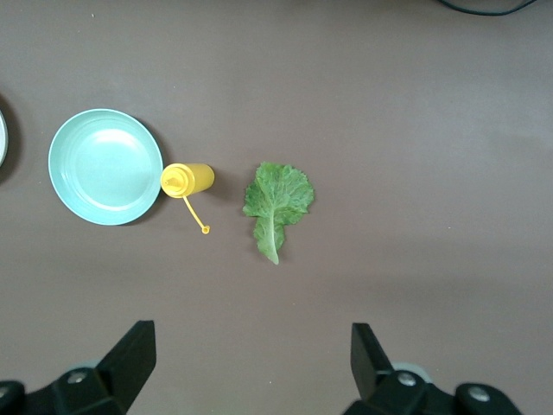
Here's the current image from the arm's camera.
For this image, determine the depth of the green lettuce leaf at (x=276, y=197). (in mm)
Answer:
579 millimeters
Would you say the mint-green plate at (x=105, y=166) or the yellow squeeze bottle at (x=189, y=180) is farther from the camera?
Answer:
The mint-green plate
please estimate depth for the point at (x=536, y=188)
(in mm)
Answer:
586 millimeters
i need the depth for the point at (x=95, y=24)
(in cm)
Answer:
55.7 centimeters
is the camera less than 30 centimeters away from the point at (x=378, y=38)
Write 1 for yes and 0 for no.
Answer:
0
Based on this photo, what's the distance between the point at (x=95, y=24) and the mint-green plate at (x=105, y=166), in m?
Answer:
0.237 meters
